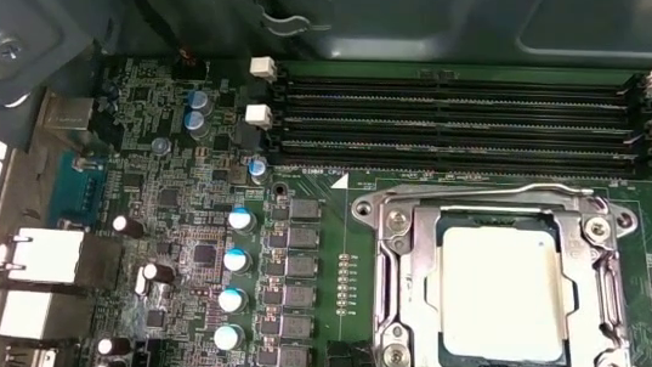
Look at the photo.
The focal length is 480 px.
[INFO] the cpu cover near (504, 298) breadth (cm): 4.0
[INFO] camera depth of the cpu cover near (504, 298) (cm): 16.0
